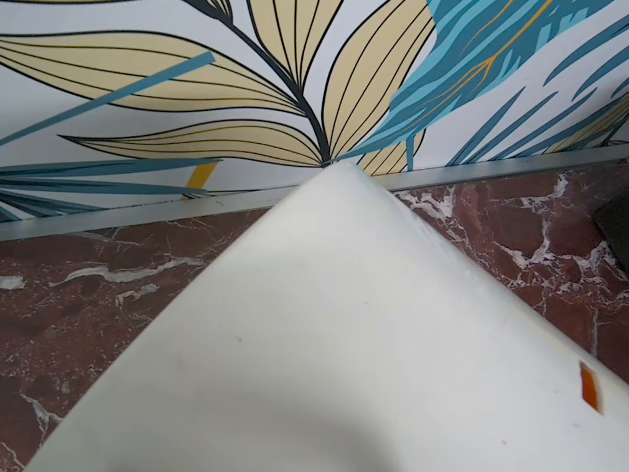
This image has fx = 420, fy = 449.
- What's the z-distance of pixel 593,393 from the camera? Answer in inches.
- Roughly 5.7 inches
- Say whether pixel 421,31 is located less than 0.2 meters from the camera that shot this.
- No
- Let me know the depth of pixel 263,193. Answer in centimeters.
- Roughly 44.9 centimeters
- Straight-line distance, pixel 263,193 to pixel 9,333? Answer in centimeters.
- Roughly 26.5 centimeters
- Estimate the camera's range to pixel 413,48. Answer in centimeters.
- Roughly 37.2 centimeters
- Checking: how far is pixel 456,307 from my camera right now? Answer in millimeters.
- Roughly 139 millimeters
